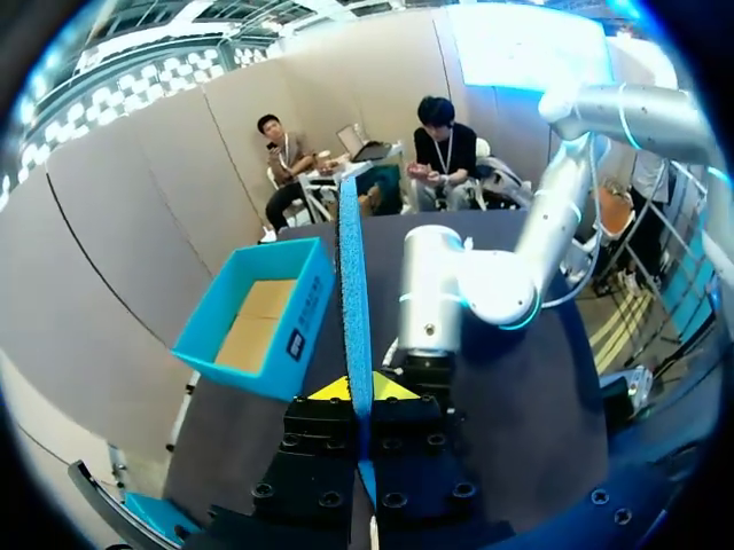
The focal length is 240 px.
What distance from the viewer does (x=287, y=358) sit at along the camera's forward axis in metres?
0.43

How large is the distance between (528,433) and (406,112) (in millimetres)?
2092

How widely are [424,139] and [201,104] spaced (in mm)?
1835

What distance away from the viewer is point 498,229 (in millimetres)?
675

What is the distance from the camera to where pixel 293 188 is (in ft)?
6.62

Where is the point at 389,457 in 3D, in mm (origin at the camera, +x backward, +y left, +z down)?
(-62, -8, 56)

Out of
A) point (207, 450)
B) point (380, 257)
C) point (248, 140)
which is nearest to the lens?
point (207, 450)

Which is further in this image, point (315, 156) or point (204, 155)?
point (315, 156)

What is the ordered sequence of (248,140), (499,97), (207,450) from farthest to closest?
1. (248,140)
2. (499,97)
3. (207,450)

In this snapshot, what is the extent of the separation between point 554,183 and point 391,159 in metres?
1.72

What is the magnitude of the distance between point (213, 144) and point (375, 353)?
214.9 cm

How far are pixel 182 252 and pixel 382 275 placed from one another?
1671 mm

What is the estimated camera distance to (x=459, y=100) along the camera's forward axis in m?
1.37

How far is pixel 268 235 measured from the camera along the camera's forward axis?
94.12 inches

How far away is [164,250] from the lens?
50.15 inches

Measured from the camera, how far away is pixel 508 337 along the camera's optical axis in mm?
435

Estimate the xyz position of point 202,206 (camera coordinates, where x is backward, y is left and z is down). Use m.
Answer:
(-1.627, 1.354, -0.616)

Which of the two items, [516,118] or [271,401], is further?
[516,118]

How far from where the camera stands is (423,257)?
0.34 metres

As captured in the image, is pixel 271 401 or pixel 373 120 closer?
pixel 271 401

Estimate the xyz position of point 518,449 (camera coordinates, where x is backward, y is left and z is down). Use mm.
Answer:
(-277, -265, 291)

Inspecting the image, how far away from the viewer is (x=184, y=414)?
46.05 inches

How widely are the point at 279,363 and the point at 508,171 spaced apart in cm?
134.4
